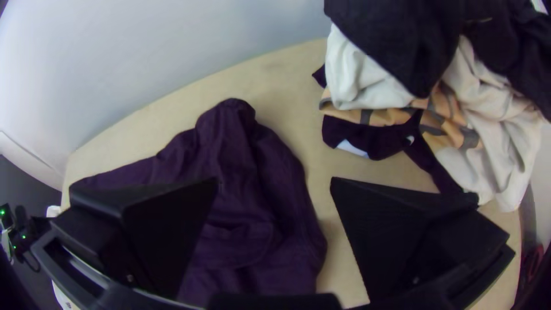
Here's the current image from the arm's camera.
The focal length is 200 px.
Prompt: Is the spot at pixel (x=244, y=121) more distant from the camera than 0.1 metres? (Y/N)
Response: Y

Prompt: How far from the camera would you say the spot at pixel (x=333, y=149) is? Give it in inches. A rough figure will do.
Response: 9 inches

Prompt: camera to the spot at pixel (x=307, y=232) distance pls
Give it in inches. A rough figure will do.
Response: 7 inches

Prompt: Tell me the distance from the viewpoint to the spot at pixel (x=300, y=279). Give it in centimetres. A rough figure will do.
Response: 15 centimetres

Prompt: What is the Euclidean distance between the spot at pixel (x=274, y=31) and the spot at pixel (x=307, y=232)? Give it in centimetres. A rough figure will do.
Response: 35 centimetres

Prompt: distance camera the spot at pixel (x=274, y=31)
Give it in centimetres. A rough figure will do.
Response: 36 centimetres

